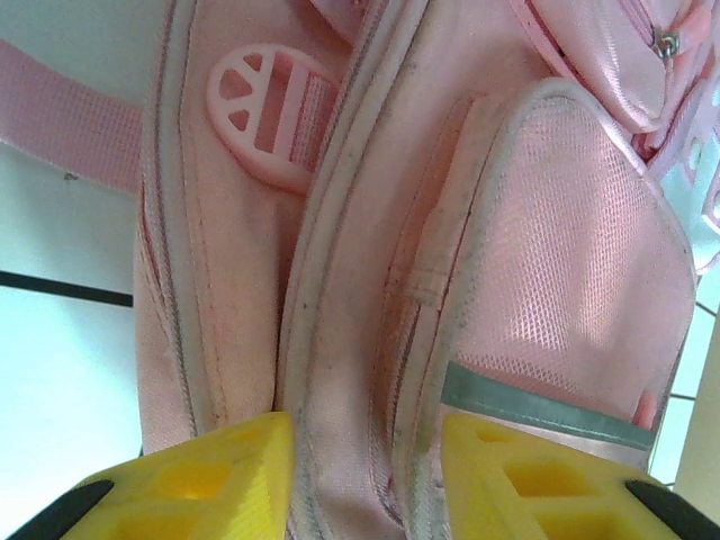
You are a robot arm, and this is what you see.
(1) Is the pink plastic buckle at pixel (270, 113) right of the gripper or left of it?
(A) right (B) left
Solution: B
(2) Suppose you drive the end effector forward by 8 cm. Would you still come up short of the pink plastic buckle at pixel (270, 113)?
(A) No (B) Yes
Solution: A
(3) Looking through the gripper camera, what's the vertical distance between the gripper's aim line and the pink plastic buckle at pixel (270, 113)?
(A) up 6 cm (B) down 6 cm
Solution: A
